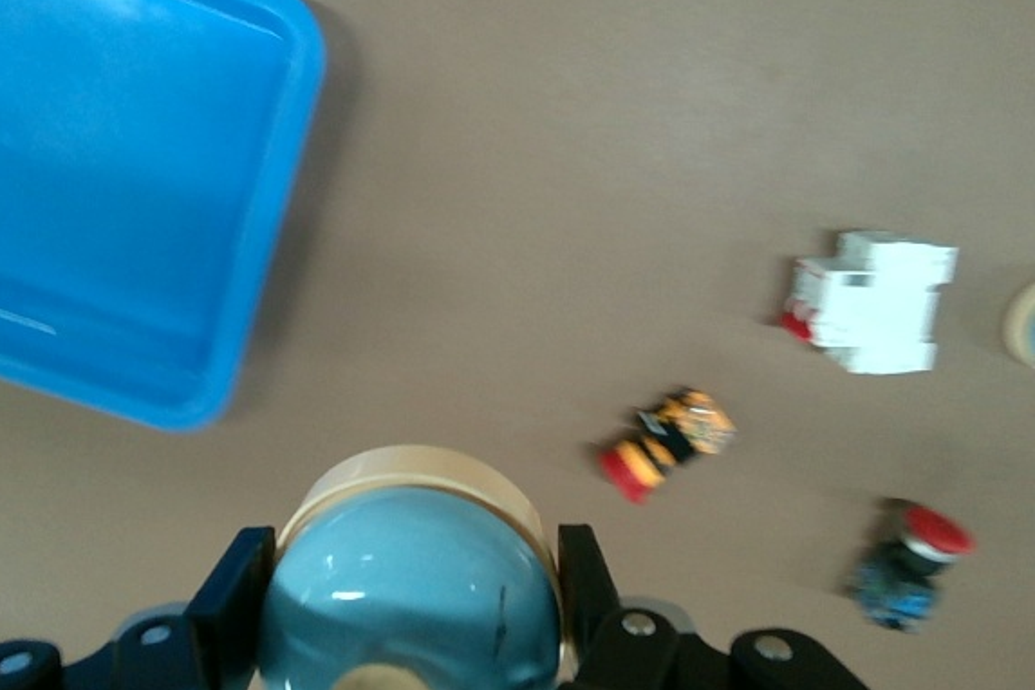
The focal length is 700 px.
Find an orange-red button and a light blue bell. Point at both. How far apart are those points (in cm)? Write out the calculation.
Orange-red button: at (671, 441), depth ≈ 42.1 cm
Light blue bell: at (410, 604), depth ≈ 12.1 cm
Gap across the image ≈ 13.9 cm
Depth gap = 42.1 − 12.1 = 30.0 cm
Distance = √(gap across the image² + depth gap²) = √(13.9² + 30.0²) = 33.1 cm
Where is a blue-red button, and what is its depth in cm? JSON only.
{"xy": [909, 559], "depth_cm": 44.1}
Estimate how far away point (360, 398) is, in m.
0.446
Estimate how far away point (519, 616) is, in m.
0.124
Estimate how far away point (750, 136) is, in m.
0.395
